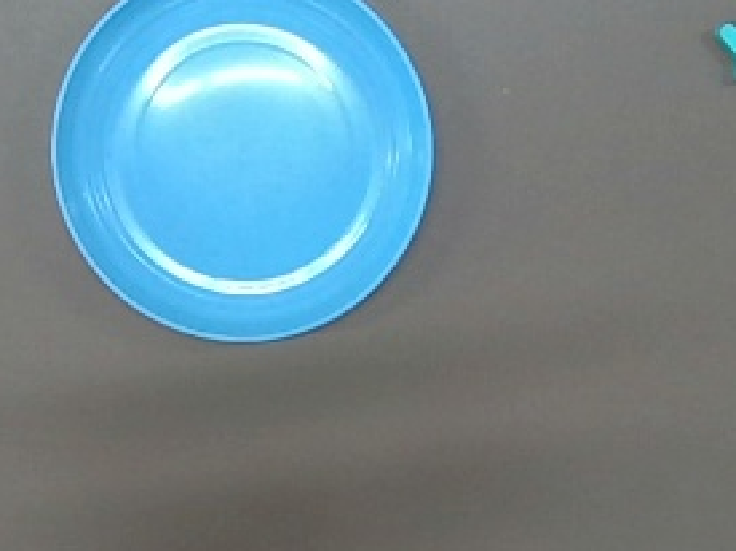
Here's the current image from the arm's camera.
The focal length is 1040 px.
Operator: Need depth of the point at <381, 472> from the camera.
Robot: 58.6 centimetres.
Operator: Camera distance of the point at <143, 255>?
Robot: 55.1 centimetres.
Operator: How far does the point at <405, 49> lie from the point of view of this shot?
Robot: 55.7 centimetres.
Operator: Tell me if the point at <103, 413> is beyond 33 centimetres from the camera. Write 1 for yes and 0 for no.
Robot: 1
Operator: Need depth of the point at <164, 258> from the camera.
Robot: 55.5 centimetres.
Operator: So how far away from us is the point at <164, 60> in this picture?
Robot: 54.0 centimetres.
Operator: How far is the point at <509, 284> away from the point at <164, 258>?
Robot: 18.9 centimetres.
